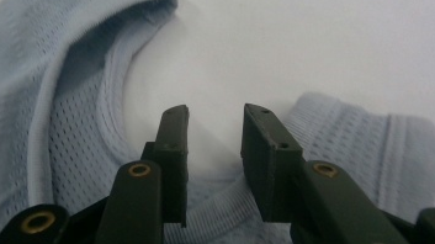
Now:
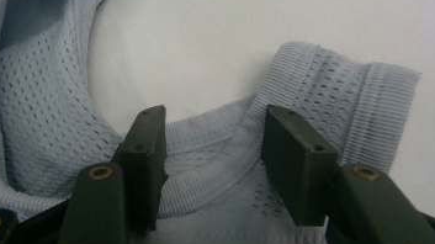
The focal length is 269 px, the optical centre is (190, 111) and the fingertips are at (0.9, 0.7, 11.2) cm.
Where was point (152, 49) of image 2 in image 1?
[181, 100]
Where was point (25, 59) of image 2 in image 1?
[74, 107]
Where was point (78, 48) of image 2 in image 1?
[117, 97]
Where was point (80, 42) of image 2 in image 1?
[116, 90]
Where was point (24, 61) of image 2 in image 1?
[73, 108]
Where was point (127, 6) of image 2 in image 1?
[160, 58]
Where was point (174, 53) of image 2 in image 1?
[202, 104]
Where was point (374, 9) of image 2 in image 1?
[381, 69]
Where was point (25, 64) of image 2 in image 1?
[75, 112]
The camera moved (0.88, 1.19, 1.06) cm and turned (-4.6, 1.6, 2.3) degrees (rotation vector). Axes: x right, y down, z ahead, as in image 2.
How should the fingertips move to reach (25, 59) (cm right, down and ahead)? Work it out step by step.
Same point in image 1: (74, 107)
Lens distortion: small
Without the rotation = (74, 107) rotated by (4.6, -1.6, -2.3) degrees = (64, 90)
Disparity in x = 64 − 25 = 39 px
Pixels from centre = 64 − 190 = -126 px
Depth = (focal length × move right − pixels from centre × move ahead) ÷ disparity = (269 × 0.88 − (-126) × 1.06) ÷ 39 = (236.72 − (-133.56)) ÷ 39 = 370.28 ÷ 39 = 9.5 cm
Right of the camera = (x − centre x) × depth ÷ focal length = (25 − 190) × 9.5 ÷ 269 = -5.8 cm
Down from the camera = (y − centre y) × depth ÷ focal length = (59 − 111) × 9.5 ÷ 269 = -1.8 cm
Offset = (right, down, depth) − fingertips = (-5.8, -1.8, 9.5) − (0.9, 0.7, 11.2) = (-6.7, -2.5, -1.7) cm
Is that point where the fingertips would close? no
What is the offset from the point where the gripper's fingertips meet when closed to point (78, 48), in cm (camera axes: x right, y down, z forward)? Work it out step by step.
Same point in image 1: (117, 97)
Lens distortion: small
Without the rotation = (117, 97) rotated by (4.6, -1.6, -2.3) degrees = (107, 78)
Disparity in y = 78 − 48 = 30 px
Pixels from centre = 78 − 111 = -33 px
Depth = (focal length × move down − pixels from centre × move ahead) ÷ disparity = (269 × 1.19 − (-33) × 1.06) ÷ 30 = (320.11 − (-34.98)) ÷ 30 = 355.09 ÷ 30 = 11.8 cm
Right of the camera = (x − centre x) × depth ÷ focal length = (78 − 190) × 11.8 ÷ 269 = -4.9 cm
Down from the camera = (y − centre y) × depth ÷ focal length = (48 − 111) × 11.8 ÷ 269 = -2.8 cm
Offset = (right, down, depth) − fingertips = (-4.9, -2.8, 11.8) − (0.9, 0.7, 11.2) = (-5.8, -3.5, 0.6) cm
Is that point where the fingertips would close? no
